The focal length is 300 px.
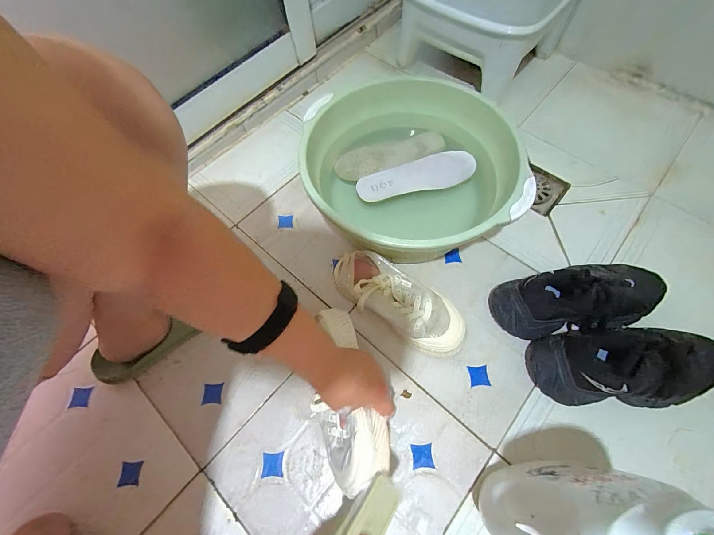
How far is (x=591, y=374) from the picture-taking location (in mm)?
417

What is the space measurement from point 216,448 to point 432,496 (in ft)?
1.05

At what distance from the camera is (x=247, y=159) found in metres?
0.69

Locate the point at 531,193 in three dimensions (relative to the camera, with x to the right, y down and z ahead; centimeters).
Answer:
(26.0, -11.0, 45.0)

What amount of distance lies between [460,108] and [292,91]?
0.43 metres

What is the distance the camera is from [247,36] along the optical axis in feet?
2.21

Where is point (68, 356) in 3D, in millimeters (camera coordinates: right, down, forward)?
(-352, 108, 367)

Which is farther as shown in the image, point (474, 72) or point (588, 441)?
point (474, 72)

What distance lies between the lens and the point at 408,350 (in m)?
0.50

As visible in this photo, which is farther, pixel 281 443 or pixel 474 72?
pixel 474 72

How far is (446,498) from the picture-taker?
1.368 ft

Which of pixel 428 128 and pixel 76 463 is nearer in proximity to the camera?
pixel 76 463

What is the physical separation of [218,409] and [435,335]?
0.36 m

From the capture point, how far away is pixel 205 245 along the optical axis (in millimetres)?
243

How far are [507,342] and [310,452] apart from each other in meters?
0.36

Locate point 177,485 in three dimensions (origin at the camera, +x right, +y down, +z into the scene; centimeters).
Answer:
(-25.8, 31.3, 43.3)

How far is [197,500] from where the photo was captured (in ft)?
1.39

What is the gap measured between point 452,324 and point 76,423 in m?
0.61

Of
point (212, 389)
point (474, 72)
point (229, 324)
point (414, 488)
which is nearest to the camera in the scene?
point (229, 324)

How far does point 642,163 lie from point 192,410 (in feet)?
3.19

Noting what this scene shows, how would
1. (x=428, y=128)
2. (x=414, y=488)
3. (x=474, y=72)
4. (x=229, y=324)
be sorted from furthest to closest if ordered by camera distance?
(x=474, y=72), (x=428, y=128), (x=414, y=488), (x=229, y=324)

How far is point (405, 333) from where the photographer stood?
1.541 ft

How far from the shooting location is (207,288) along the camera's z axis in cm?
25.2
